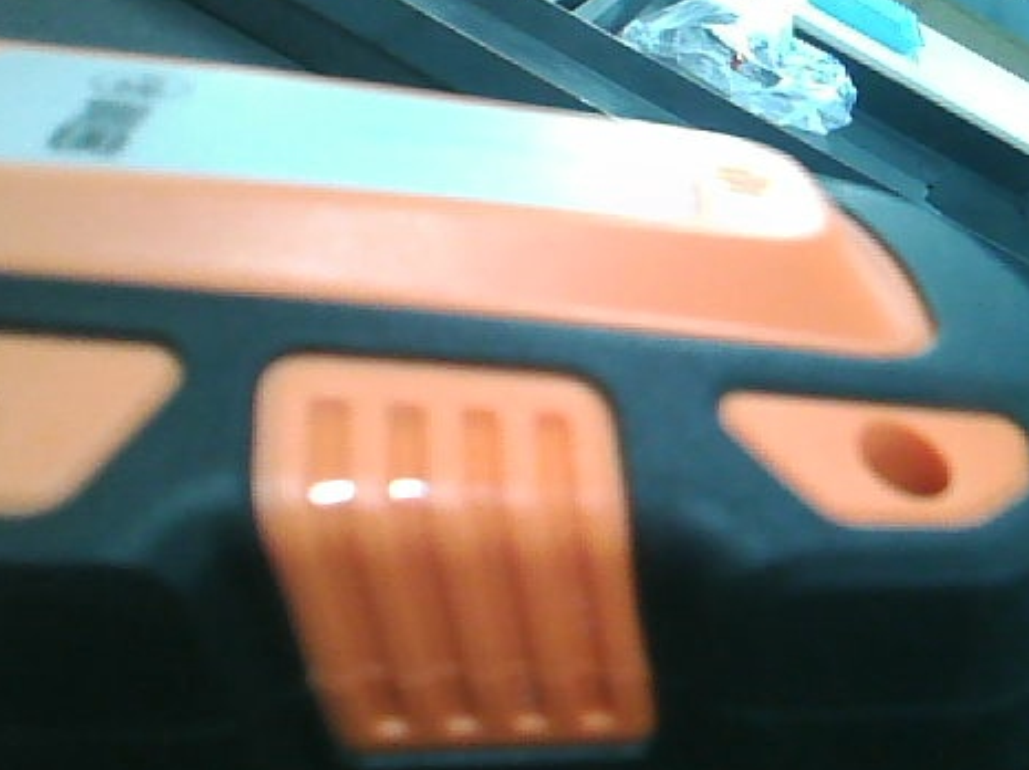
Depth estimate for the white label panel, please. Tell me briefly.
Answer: 81 mm from the camera.
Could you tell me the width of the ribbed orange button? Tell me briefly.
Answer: roughly 19 mm
